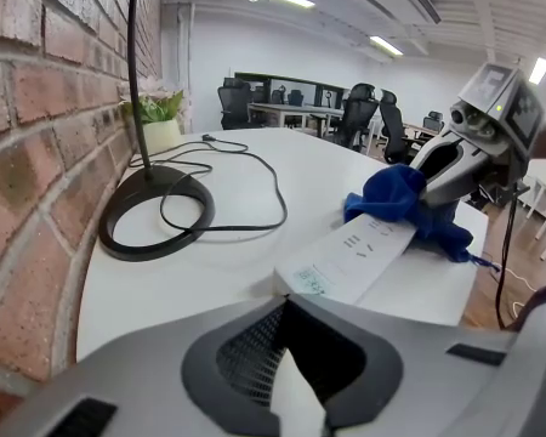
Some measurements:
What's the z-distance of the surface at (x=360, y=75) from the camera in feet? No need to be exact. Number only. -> 13
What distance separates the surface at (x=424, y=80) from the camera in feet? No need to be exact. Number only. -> 9
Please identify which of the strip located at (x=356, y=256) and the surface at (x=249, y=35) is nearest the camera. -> strip located at (x=356, y=256)
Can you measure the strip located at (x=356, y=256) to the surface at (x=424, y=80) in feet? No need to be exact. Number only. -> 18
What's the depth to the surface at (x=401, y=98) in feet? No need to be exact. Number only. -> 12
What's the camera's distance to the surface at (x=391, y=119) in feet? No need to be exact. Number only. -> 5
